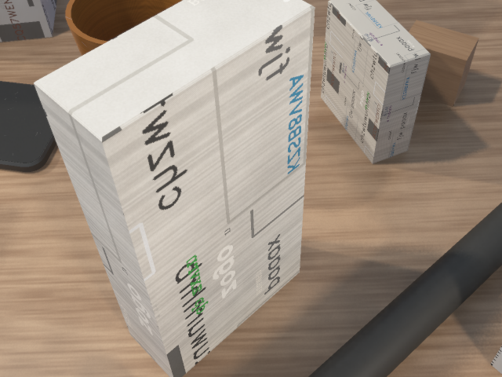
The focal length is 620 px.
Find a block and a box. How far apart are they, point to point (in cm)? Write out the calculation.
Block: pixel (445, 60), depth ≈ 41.4 cm
Box: pixel (191, 164), depth ≈ 21.9 cm
Gap in the image plane ≈ 16.8 cm
Depth gap = 41.4 − 21.9 = 19.5 cm
Total distance = √(gap in the image plane² + depth gap²) = √(16.8² + 19.5²) = 25.7 cm
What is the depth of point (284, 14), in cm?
21.6
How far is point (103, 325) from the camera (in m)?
0.336
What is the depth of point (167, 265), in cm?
24.5
